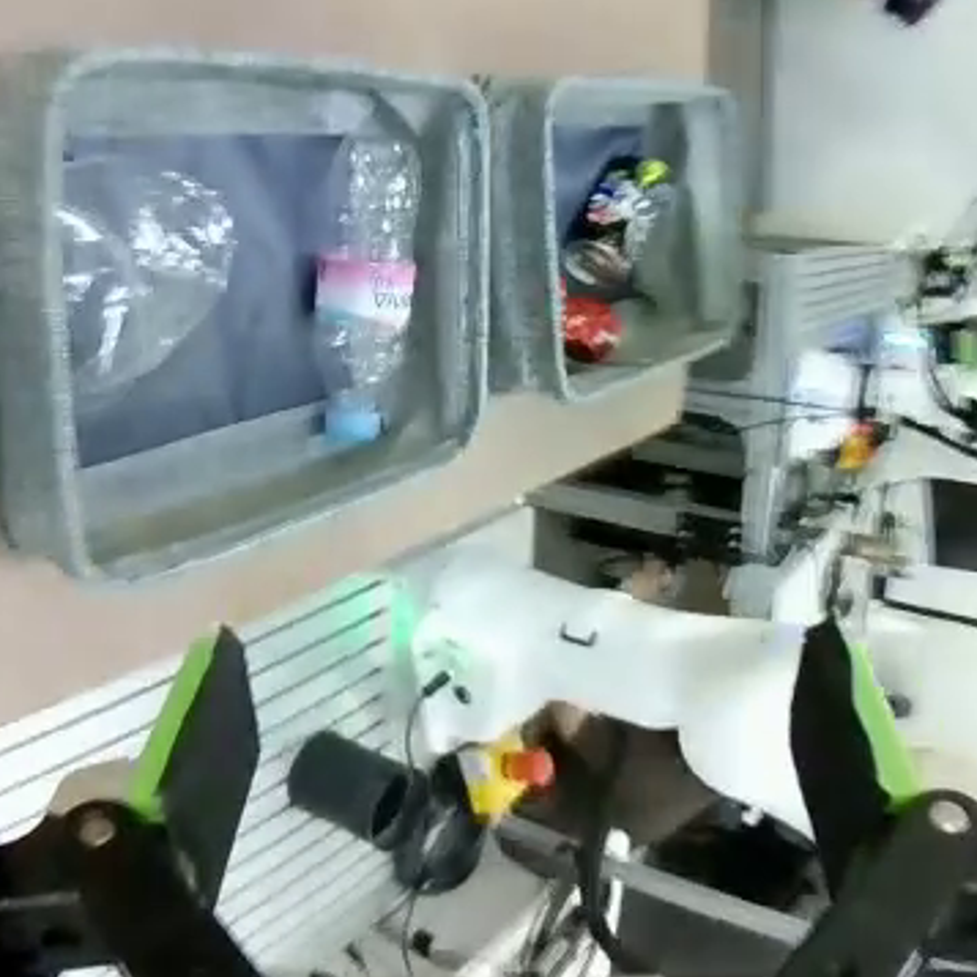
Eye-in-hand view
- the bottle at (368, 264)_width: 5.3 cm
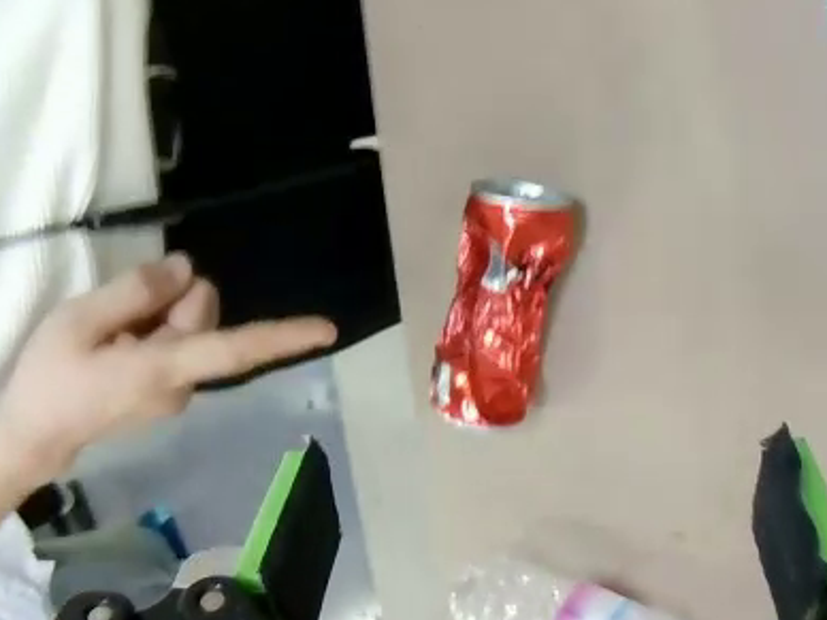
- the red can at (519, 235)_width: 4.6 cm
